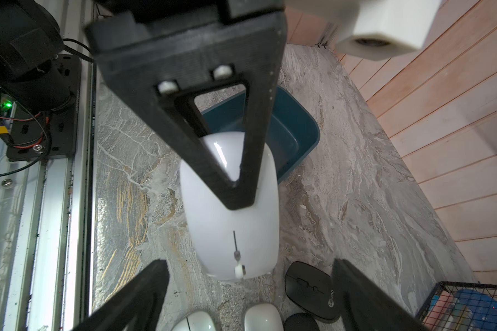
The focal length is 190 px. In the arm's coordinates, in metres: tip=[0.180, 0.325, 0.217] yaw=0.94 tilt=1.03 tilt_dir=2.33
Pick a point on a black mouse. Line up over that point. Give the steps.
Black mouse: at (309, 289)
Spot straight below the gripper: (238, 271)
Gap right in the image ≈ 0.143 m
Gap up in the image ≈ -0.013 m
Image right, in the arm's axes = (cos(yaw), sin(yaw)) = (cos(0.94), sin(0.94)) = (0.590, 0.808)
Image up, in the arm's axes = (-sin(yaw), cos(yaw)) = (-0.808, 0.590)
Move = gap right × image right + gap up × image up = 0.143 × (0.590, 0.808) + (-0.013) × (-0.808, 0.590) = (0.095, 0.108) m
Goal = tip + move = (0.180, 0.325) + (0.095, 0.108) = (0.275, 0.433) m
Distance to move = √(0.095² + 0.108²) = 0.144 m
Already lined up (within 0.02 m)? 0.144 ≥ 0.02, so no
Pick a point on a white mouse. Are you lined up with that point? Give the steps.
White mouse: at (261, 317)
Spot straight below the gripper: (238, 271)
Gap right in the image ≈ 0.073 m
Gap up in the image ≈ -0.044 m
Image right, in the arm's axes = (cos(yaw), sin(yaw)) = (cos(0.94), sin(0.94)) = (0.590, 0.808)
Image up, in the arm's axes = (-sin(yaw), cos(yaw)) = (-0.808, 0.590)
Move = gap right × image right + gap up × image up = 0.073 × (0.590, 0.808) + (-0.044) × (-0.808, 0.590) = (0.079, 0.033) m
Goal = tip + move = (0.180, 0.325) + (0.079, 0.033) = (0.259, 0.358) m
Distance to move = √(0.079² + 0.033²) = 0.086 m
Lined up (within 0.02 m)? 0.086 ≥ 0.02, so no
